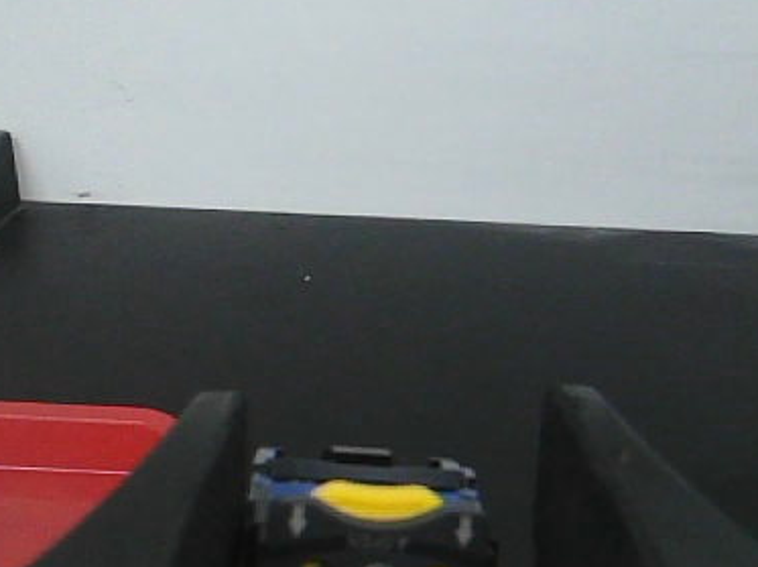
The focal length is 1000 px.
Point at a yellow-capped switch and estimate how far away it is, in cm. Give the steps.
Pixel: (368, 500)
Edge pixels: (317, 498), (441, 505)
Size in pixels = sqrt((441 - 317)^2 + (505 - 498)^2) = 124 px
Physical size ≈ 1.3 cm
Depth = focal length * physical size / size in pixels = 1000 * 1.3 / 124 = 10.5 cm
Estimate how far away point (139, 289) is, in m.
0.782
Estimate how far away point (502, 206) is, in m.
0.920
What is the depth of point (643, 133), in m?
0.887
